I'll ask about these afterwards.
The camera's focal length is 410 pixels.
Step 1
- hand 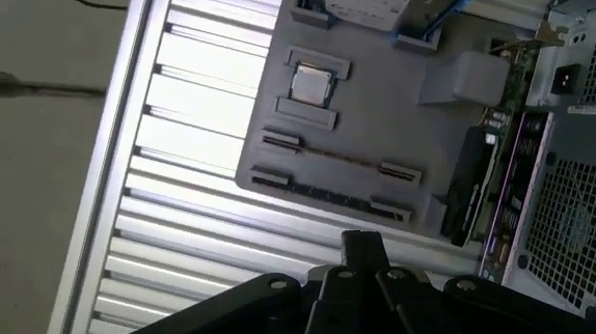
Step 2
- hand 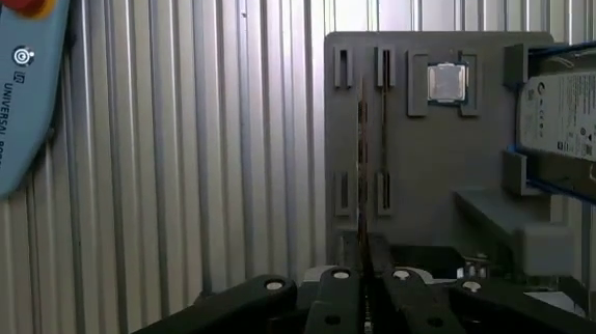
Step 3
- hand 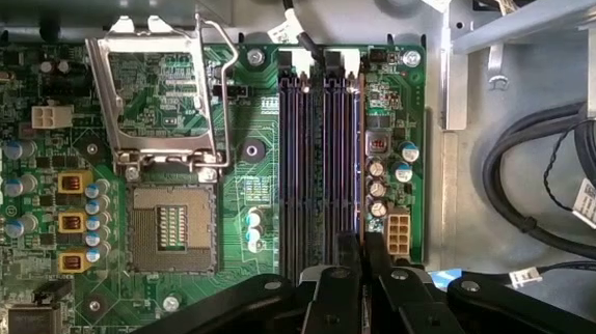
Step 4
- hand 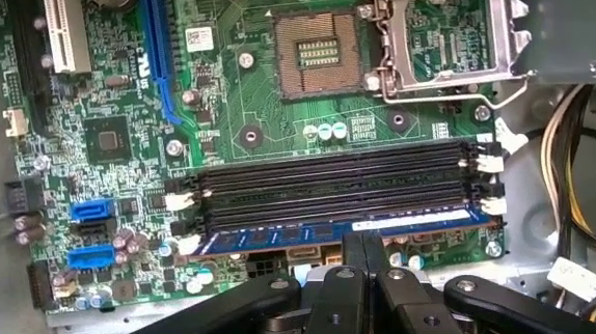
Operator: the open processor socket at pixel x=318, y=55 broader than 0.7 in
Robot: Yes
